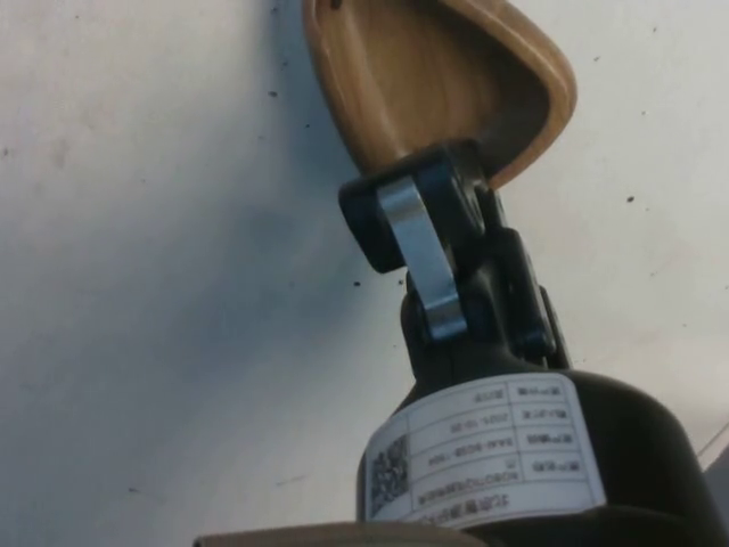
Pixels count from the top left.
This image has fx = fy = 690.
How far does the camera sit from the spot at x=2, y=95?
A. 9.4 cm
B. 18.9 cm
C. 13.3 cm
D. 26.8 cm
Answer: B
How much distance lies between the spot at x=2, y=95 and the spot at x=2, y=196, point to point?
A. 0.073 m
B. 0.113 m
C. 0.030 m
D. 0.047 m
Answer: C
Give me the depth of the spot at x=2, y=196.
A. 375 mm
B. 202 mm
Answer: B
